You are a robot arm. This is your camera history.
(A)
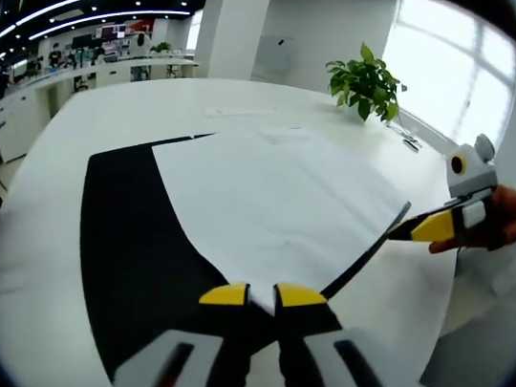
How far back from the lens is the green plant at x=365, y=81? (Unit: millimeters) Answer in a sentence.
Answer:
The green plant at x=365, y=81 is at a depth of 704 mm.
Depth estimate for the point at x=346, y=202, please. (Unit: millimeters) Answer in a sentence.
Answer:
The estimated depth of the point at x=346, y=202 from the camera is 260 mm.
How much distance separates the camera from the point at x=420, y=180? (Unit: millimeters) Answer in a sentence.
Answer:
From the lens, the point at x=420, y=180 is about 454 mm away.
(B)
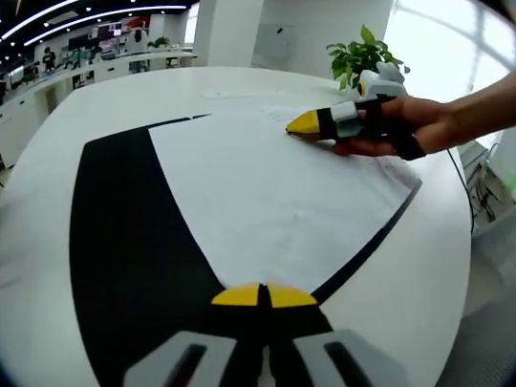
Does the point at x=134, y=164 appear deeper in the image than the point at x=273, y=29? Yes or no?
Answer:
no
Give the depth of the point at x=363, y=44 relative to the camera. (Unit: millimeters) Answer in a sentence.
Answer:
Relative to the camera, the point at x=363, y=44 sits at a depth of 606 mm.
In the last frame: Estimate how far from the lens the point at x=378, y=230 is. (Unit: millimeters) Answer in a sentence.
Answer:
Measured from the camera, the point at x=378, y=230 is 180 mm away.
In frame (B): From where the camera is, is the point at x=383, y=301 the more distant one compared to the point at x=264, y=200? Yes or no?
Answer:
no
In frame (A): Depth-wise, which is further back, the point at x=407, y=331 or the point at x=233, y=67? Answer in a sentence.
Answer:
Of the point at x=407, y=331 and the point at x=233, y=67, the one farther from the camera is the point at x=233, y=67.
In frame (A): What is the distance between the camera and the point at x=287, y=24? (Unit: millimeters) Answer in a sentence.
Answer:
From where the picture was taken, the point at x=287, y=24 is about 2492 mm away.
